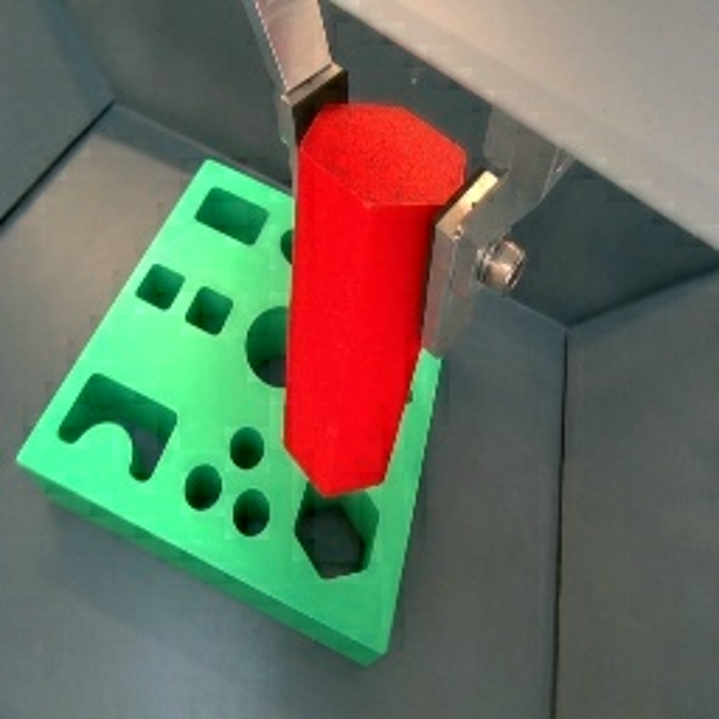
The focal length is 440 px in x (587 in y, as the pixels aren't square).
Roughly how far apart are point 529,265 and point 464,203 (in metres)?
0.34

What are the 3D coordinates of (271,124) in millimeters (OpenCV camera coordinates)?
(-79, -172, 426)

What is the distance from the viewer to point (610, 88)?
6.3 centimetres

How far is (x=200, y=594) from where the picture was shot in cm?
28.3

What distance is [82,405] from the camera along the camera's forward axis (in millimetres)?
280

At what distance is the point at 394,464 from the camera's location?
0.951 feet

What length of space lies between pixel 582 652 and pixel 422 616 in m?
0.11

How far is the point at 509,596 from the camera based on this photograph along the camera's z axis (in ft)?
1.04

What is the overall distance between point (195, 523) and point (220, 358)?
87 millimetres

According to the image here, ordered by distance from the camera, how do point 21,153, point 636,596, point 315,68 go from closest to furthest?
point 315,68 → point 636,596 → point 21,153

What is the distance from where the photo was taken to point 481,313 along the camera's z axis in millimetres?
427

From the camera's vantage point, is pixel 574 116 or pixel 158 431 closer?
pixel 574 116

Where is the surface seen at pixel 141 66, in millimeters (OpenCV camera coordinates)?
(-208, -218, 430)

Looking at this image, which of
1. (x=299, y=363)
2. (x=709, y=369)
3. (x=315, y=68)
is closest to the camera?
(x=315, y=68)

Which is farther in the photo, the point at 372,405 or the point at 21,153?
the point at 21,153

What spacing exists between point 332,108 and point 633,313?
1.195ft

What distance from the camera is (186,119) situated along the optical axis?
0.45 meters

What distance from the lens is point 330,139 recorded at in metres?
0.12

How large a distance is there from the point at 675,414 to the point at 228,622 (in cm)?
33.7

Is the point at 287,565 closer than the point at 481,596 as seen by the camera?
Yes

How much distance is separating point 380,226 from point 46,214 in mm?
401

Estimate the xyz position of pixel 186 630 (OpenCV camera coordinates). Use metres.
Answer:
(-0.103, 0.128, 0.273)

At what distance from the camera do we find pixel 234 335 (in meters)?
0.31
